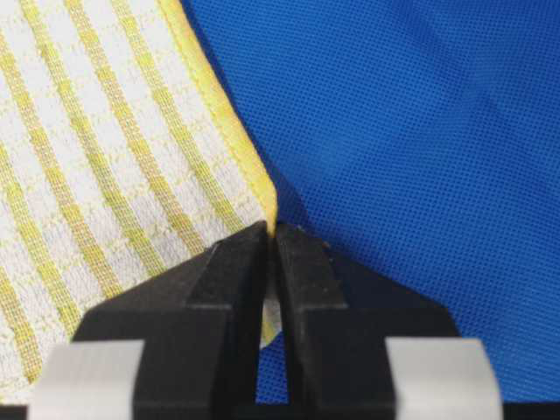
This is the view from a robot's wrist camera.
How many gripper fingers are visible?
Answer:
Two gripper fingers are visible.
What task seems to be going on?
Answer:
The gripper seems to be handling a piece of cloth by its edge.
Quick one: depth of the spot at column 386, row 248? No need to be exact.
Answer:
Maybe 161 millimetres.
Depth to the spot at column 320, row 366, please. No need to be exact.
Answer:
It's about 74 millimetres away.
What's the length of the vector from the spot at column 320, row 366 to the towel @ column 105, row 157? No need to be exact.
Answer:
Somewhere around 117 millimetres.
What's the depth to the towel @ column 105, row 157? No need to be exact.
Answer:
170 millimetres or so.
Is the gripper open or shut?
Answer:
Shut, or nearly so
